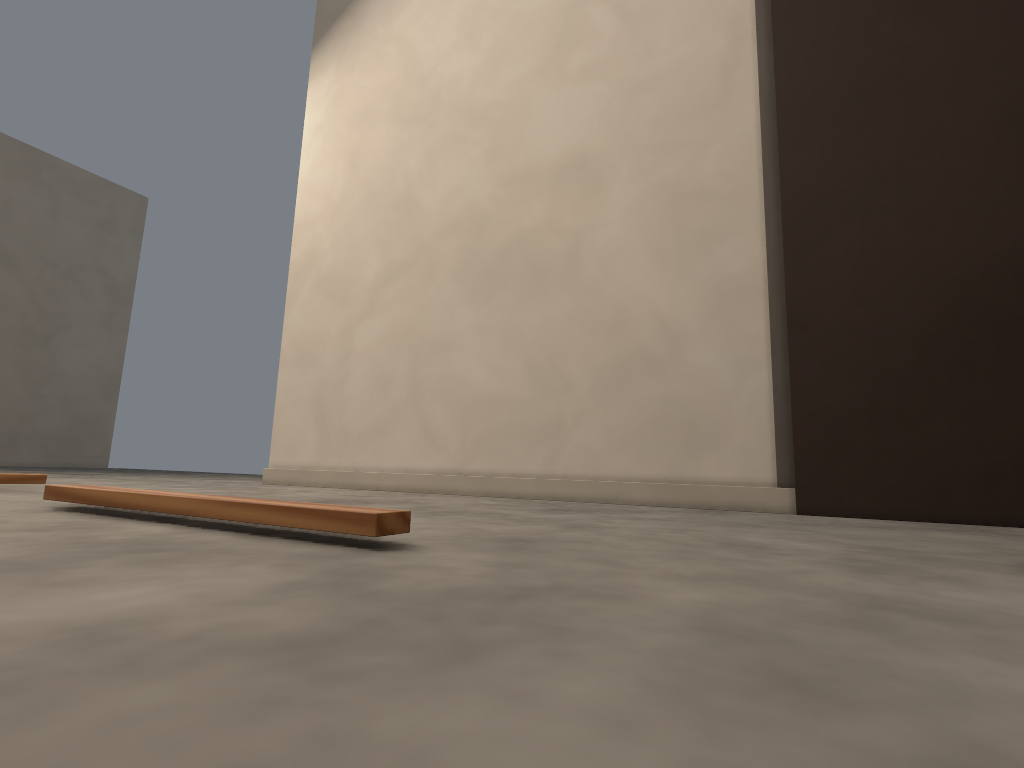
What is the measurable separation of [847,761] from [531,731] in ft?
0.393

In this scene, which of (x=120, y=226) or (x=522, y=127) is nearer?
(x=522, y=127)

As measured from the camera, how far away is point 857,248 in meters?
1.691

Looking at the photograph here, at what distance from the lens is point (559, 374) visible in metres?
2.128

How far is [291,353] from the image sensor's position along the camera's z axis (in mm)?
2824

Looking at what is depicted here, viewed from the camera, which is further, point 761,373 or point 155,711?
point 761,373

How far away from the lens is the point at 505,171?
240.0cm

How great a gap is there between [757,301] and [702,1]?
1.250 meters

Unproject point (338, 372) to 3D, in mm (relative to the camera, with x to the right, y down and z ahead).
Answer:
(-857, -57, 2655)

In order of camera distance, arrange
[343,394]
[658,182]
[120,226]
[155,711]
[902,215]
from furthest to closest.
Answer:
[120,226], [343,394], [658,182], [902,215], [155,711]

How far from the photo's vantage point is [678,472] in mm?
1870

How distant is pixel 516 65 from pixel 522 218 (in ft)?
2.498

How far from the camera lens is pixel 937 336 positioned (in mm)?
1564

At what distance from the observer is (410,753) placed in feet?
0.652

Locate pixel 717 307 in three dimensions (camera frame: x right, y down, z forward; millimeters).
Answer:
(726, -270, 1900)

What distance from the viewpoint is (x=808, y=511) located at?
1637mm

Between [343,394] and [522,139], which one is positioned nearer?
[522,139]

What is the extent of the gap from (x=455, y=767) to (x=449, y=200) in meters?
2.543

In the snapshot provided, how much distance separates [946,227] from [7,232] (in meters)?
7.042

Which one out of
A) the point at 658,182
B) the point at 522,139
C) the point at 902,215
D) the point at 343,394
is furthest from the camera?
the point at 343,394

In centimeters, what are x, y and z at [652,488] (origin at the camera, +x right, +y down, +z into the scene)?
(48.9, 36.4, 187.1)

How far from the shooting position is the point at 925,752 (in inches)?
8.35

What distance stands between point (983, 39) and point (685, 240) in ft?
3.302
